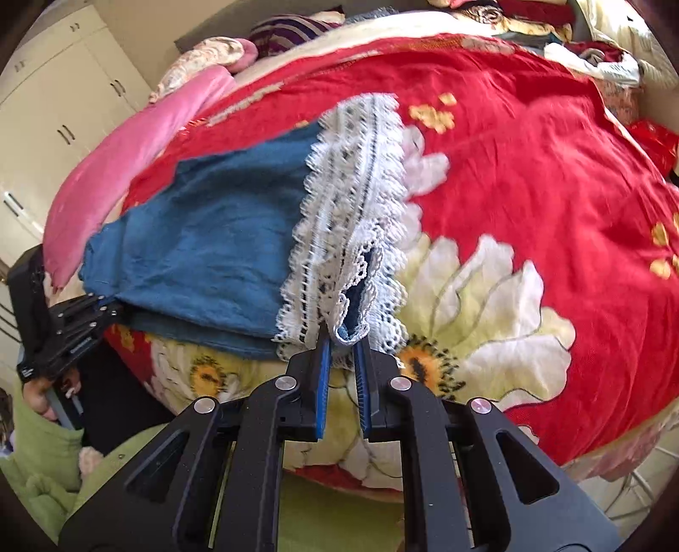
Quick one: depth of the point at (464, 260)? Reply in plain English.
The range from the camera to the point at (464, 260) is 0.131 m.
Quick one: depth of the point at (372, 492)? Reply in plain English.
The range from the camera to the point at (372, 492) is 0.111 m.
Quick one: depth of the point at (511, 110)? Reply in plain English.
The range from the camera to the point at (511, 110) is 0.174 m.
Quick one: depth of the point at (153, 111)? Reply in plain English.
The range from the camera to the point at (153, 111) is 0.641 m.
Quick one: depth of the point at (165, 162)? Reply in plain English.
The range from the camera to the point at (165, 162) is 0.419 m.
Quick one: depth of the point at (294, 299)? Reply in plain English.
The range from the camera to the point at (294, 299) is 0.145 m.
